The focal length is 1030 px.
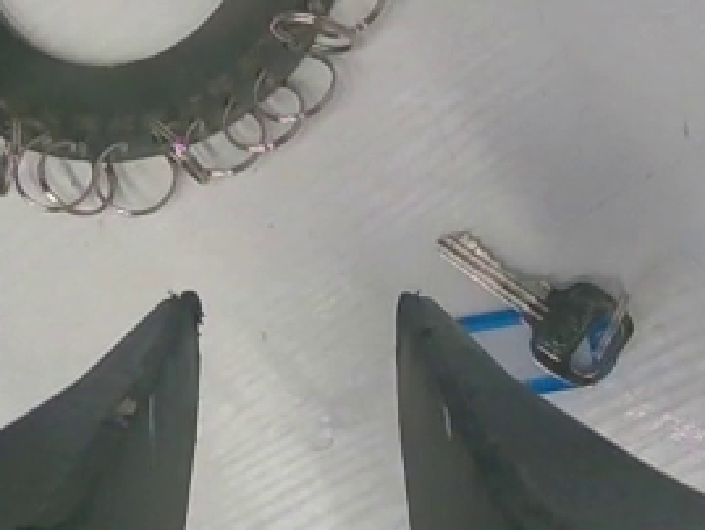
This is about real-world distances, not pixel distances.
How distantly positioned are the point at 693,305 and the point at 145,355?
179 mm

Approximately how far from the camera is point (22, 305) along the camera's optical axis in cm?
29.1

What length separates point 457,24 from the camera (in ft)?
0.87

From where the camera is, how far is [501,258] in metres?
0.27

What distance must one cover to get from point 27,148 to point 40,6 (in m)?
0.04

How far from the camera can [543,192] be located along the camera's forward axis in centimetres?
26.4

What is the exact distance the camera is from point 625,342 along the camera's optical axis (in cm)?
26.1

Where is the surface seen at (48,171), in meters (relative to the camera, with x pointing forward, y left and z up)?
(0.287, 0.087, 0.027)

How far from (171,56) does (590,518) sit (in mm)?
225

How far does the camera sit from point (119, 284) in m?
0.28

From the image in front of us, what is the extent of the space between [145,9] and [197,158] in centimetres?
4.4

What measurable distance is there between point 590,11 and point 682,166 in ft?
0.15

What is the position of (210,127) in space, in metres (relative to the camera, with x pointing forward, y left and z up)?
(0.276, 0.039, 0.038)

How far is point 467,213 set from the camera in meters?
0.27

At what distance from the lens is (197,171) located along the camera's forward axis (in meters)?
0.28

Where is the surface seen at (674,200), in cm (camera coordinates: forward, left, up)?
(25.8, -8.0, 1.6)

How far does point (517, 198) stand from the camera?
0.869ft

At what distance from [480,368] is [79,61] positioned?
0.670 ft

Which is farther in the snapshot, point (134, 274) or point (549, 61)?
point (134, 274)
